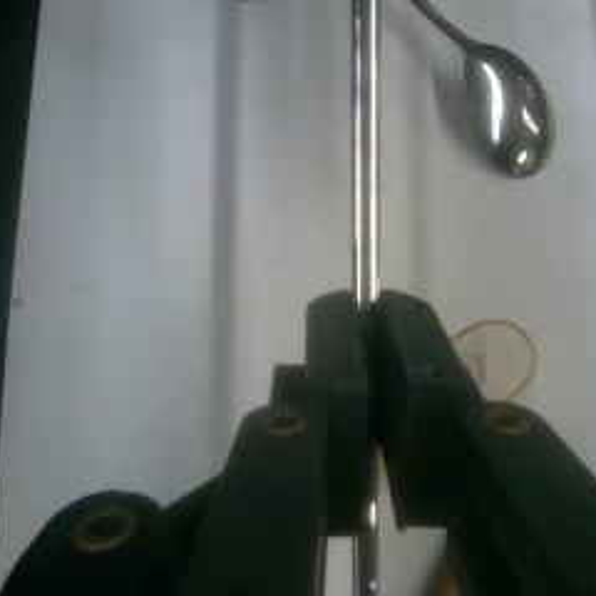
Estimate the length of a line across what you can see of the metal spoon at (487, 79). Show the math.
Real size: about 2.3 cm
Edges: (468, 89), (524, 62)
Size in the image = sqrt((524 - 468)^2 + (89 - 62)^2) = 62 px
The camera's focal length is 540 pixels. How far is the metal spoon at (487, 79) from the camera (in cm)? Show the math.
Depth = focal length * real size / size in the image = 540 * 2.3 / 62 = 20.0 cm
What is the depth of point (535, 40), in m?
0.218
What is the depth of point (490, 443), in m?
0.065
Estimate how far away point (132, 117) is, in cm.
17.8
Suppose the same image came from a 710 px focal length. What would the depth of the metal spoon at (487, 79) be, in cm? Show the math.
Depth = focal length * real size / size in the image = 710 * 2.3 / 62 = 26.3 cm
